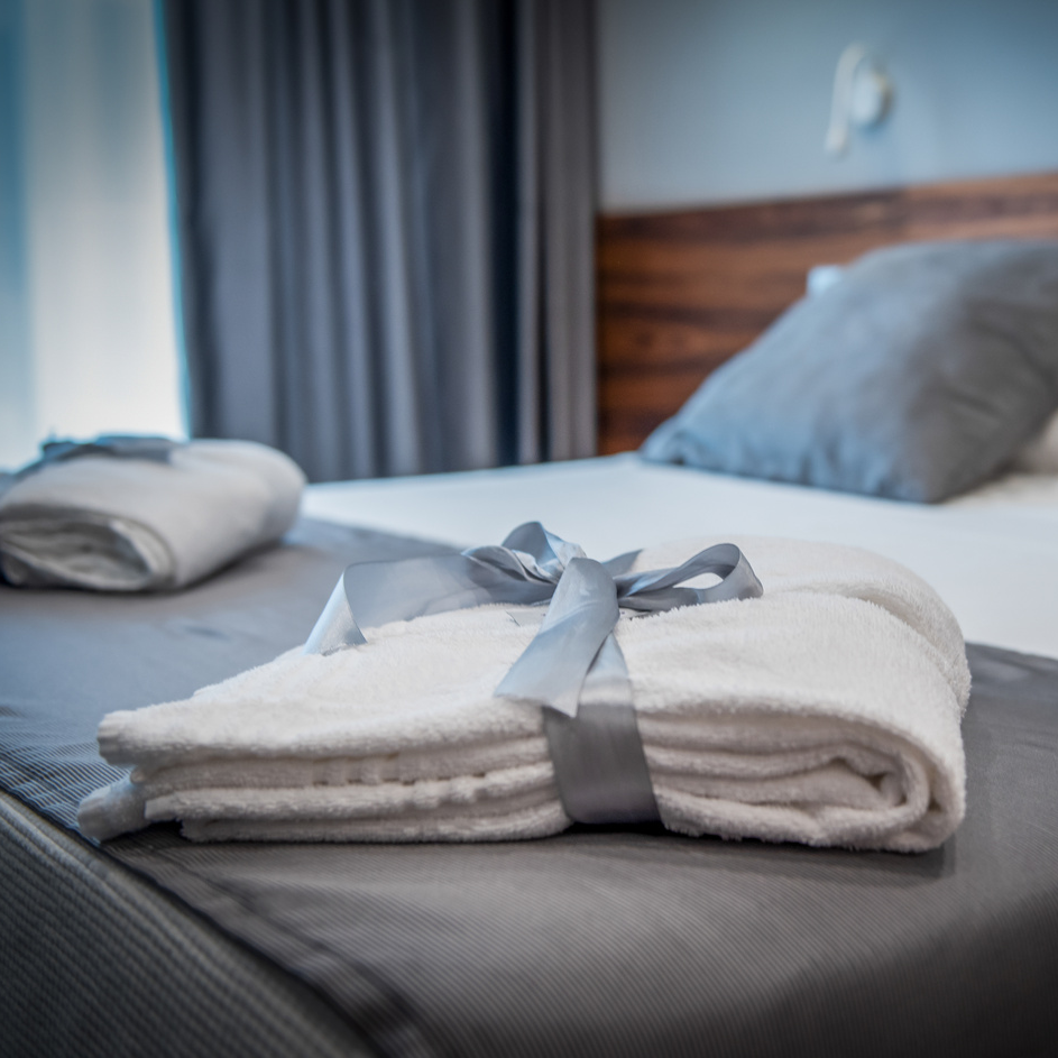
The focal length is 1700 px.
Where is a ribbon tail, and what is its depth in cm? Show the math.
Pixel: (566, 640)
Edges: (533, 701), (603, 567)
Size in pixels = √((603 - 533)² + (701 - 567)²) = 151 px
True size ≈ 6.0 cm
Depth = focal length · true size / size in pixels = 1700 · 6.0 / 151 = 67.5 cm
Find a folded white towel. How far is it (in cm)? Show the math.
Pixel: (480, 760)
Edges: (88, 798), (963, 690)
Size in pixels = √((963 - 88)² + (798 - 690)²) = 882 px
True size ≈ 33.3 cm
Depth = focal length · true size / size in pixels = 1700 · 33.3 / 882 = 64.2 cm
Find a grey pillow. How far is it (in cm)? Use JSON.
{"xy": [918, 365], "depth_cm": 160.2}
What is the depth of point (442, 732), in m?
0.632
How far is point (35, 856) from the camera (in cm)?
67.3
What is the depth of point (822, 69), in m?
2.344
